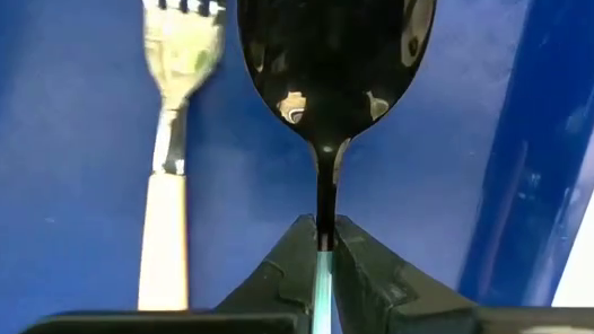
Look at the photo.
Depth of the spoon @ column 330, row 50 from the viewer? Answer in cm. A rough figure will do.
Its depth is about 9 cm.
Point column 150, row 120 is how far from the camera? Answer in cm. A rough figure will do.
Estimated at 13 cm.
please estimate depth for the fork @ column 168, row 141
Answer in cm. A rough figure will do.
Close to 12 cm.
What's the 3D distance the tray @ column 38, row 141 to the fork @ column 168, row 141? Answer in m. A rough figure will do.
Estimated: 0.05 m.
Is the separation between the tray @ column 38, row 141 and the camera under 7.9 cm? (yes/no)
no
